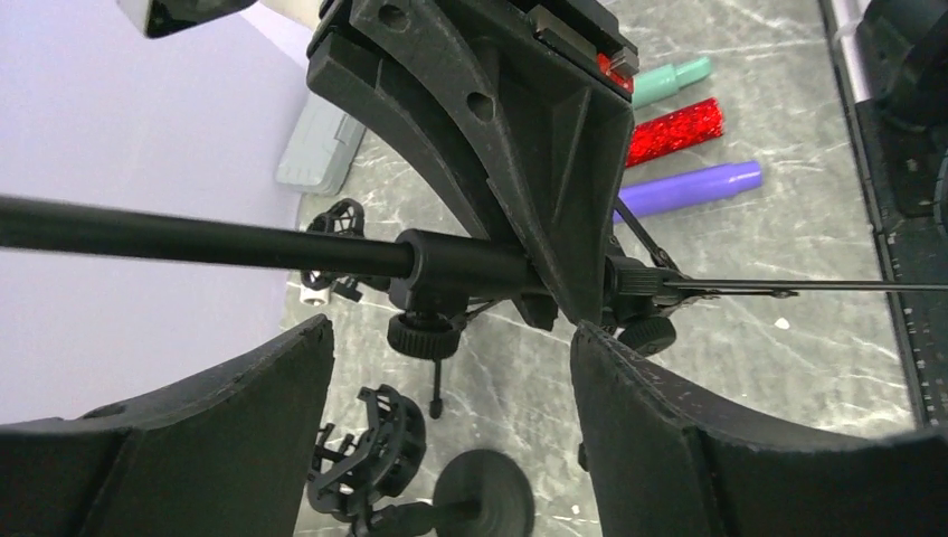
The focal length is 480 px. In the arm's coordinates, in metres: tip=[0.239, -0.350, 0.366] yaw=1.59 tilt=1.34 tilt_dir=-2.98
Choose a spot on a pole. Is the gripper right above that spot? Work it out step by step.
Pole: at (223, 243)
Going straight down, the gripper lands at: (453, 328)
Error right in the picture: about -0.018 m
Error up in the picture: about 0.003 m
Picture right, in the arm's axes = (cos(yaw), sin(yaw)) = (cos(1.59), sin(1.59)) = (-0.019, 1.000)
Picture up, in the arm's axes = (-sin(yaw), cos(yaw)) = (-1.000, -0.019)
Move = error right * picture right + error up * picture up = -0.018 * (-0.019, 1.000) + 0.003 * (-1.000, -0.019) = (-0.003, -0.018) m
Goal = tip + move = (0.239, -0.350) + (-0.003, -0.018) = (0.236, -0.368) m
Length of the move = sqrt((-0.003)^2 + (-0.018)^2) = 0.018 m
Lined up (within 0.02 m)? 0.018 < 0.02, so yes
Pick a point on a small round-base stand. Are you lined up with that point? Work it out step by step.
Small round-base stand: at (483, 493)
Going straight down, the gripper lands at: (453, 328)
Error right in the picture: about -0.168 m, after correcting for the viewing angle (in raw pixels, the point is right of the landing spot)
Error up in the picture: about -0.054 m
Picture right, in the arm's axes = (cos(yaw), sin(yaw)) = (cos(1.59), sin(1.59)) = (-0.019, 1.000)
Picture up, in the arm's axes = (-sin(yaw), cos(yaw)) = (-1.000, -0.019)
Move = error right * picture right + error up * picture up = -0.168 * (-0.019, 1.000) + (-0.054) * (-1.000, -0.019) = (0.057, -0.167) m
Goal = tip + move = (0.239, -0.350) + (0.057, -0.167) = (0.296, -0.517) m
Length of the move = sqrt(0.057^2 + (-0.167)^2) = 0.176 m
Lined up (within 0.02 m)? 0.176 >= 0.02, so no
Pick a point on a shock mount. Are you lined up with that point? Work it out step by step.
Shock mount: at (369, 446)
Going straight down, the gripper lands at: (453, 328)
Error right in the picture: about -0.168 m
Error up in the picture: about -0.021 m
Picture right, in the arm's axes = (cos(yaw), sin(yaw)) = (cos(1.59), sin(1.59)) = (-0.019, 1.000)
Picture up, in the arm's axes = (-sin(yaw), cos(yaw)) = (-1.000, -0.019)
Move = error right * picture right + error up * picture up = -0.168 * (-0.019, 1.000) + (-0.021) * (-1.000, -0.019) = (0.024, -0.168) m
Goal = tip + move = (0.239, -0.350) + (0.024, -0.168) = (0.263, -0.518) m
Length of the move = sqrt(0.024^2 + (-0.168)^2) = 0.170 m
Lined up (within 0.02 m)? 0.170 >= 0.02, so no
